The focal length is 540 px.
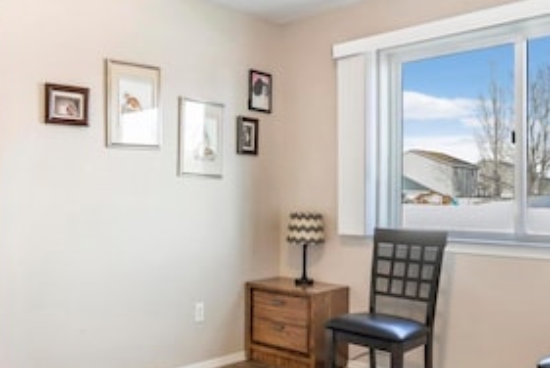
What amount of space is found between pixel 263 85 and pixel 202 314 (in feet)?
5.67

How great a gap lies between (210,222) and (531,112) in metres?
1.93

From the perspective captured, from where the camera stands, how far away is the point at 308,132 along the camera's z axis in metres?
4.14

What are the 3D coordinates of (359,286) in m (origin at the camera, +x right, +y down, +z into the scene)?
(0.51, 0.69, 3.86)

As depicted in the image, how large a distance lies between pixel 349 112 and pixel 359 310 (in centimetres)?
132

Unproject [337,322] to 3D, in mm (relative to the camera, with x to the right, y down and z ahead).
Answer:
(312, 769, 3174)

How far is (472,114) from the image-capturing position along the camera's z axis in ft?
11.9

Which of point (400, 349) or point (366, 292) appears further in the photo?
point (366, 292)

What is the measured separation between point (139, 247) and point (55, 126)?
910 mm

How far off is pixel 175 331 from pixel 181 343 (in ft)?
0.33

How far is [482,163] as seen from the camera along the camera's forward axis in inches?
141

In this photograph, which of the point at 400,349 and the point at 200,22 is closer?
the point at 400,349

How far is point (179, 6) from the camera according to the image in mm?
3510

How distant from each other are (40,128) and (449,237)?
2.49m

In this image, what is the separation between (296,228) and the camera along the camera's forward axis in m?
3.91

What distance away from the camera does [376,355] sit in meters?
3.68

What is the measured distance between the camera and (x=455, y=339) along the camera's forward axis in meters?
3.49

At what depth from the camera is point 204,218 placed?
3.67 m

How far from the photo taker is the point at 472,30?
348 centimetres

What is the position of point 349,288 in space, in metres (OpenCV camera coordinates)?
(0.46, 0.71, 3.89)
